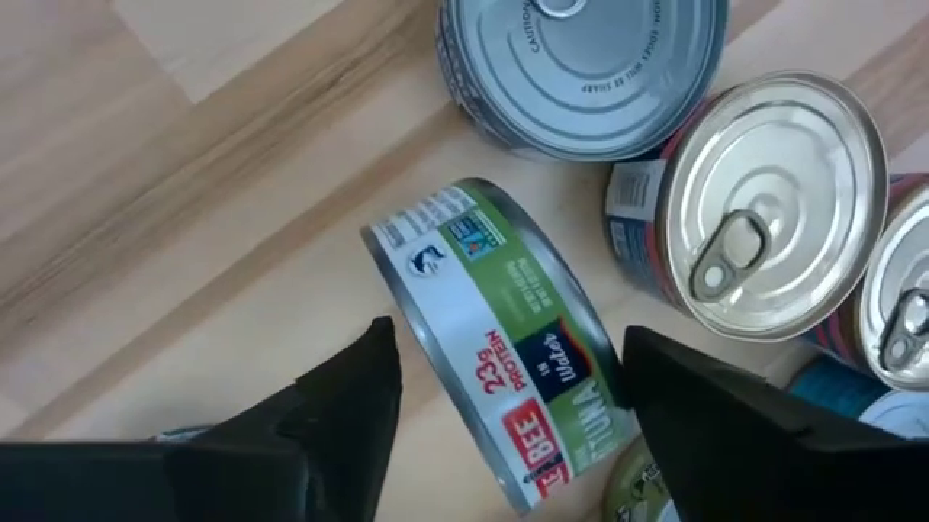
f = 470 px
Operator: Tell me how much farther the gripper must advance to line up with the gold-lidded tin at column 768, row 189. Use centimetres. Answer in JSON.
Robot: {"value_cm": 5.3}
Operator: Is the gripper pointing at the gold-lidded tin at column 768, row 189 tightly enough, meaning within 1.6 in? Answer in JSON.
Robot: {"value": false}
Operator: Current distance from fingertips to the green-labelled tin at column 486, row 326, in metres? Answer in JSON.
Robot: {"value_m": 0.022}
